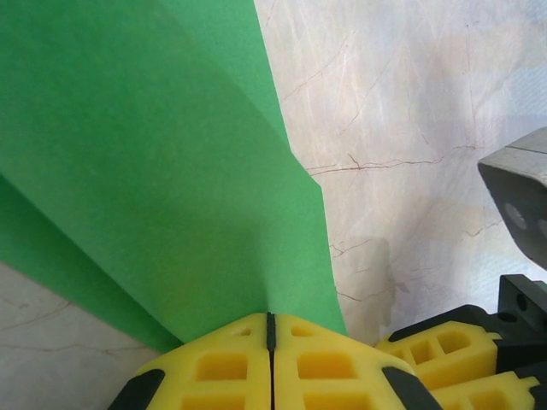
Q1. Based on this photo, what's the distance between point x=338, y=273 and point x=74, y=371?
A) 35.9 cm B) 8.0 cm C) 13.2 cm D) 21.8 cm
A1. B

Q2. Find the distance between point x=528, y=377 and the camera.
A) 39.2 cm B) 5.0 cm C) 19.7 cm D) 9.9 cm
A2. D

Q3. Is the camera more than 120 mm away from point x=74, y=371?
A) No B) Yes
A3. A

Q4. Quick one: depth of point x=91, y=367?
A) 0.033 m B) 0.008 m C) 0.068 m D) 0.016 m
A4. C

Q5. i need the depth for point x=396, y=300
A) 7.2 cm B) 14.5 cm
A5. B

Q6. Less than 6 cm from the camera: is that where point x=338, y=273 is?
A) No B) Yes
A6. A

